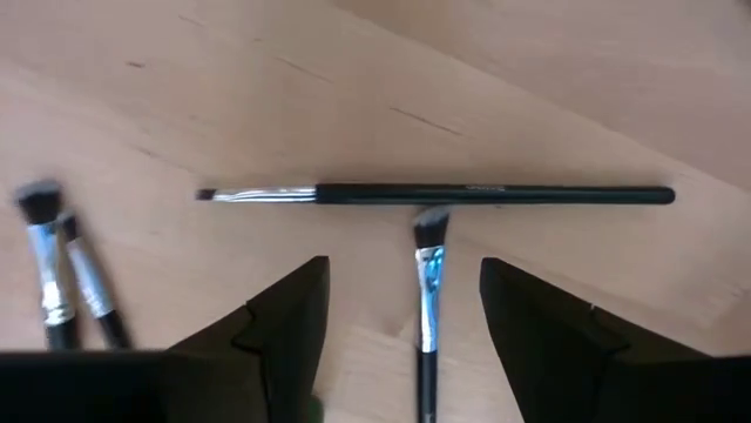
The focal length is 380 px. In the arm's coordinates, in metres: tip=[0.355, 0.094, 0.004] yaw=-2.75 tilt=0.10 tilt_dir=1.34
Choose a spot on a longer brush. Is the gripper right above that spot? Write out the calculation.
Longer brush: pixel (471, 193)
Where the gripper would land: (409, 244)
Error right in the picture ≈ 0.017 m
Error up in the picture ≈ 0.019 m
Picture right, in the arm's axes = (cos(yaw), sin(yaw)) = (cos(-2.75), sin(-2.75)) = (-0.924, -0.382)
Picture up, in the arm's axes = (-sin(yaw), cos(yaw)) = (0.382, -0.924)
Move = error right · picture right + error up · picture up = 0.017 · (-0.924, -0.382) + 0.019 · (0.382, -0.924) = (-0.008, -0.024) m
Target = tip + move = (0.355, 0.094) + (-0.008, -0.024) = (0.347, 0.070) m
Length of the move = √((-0.008)² + (-0.024)²) = 0.025 m
Lined up (within 0.02 m)? 0.025 ≥ 0.02, so no
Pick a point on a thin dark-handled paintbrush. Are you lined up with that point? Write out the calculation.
Thin dark-handled paintbrush: pixel (427, 299)
Where the gripper would land: (409, 244)
Error right in the picture ≈ 0.007 m
Error up in the picture ≈ -0.020 m
Picture right, in the arm's axes = (cos(yaw), sin(yaw)) = (cos(-2.75), sin(-2.75)) = (-0.924, -0.382)
Picture up, in the arm's axes = (-sin(yaw), cos(yaw)) = (0.382, -0.924)
Move = error right · picture right + error up · picture up = 0.007 · (-0.924, -0.382) + (-0.020) · (0.382, -0.924) = (-0.014, 0.016) m
Target = tip + move = (0.355, 0.094) + (-0.014, 0.016) = (0.341, 0.110) m
Length of the move = √((-0.014)² + 0.016²) = 0.021 m
Lined up (within 0.02 m)? 0.021 ≥ 0.02, so no
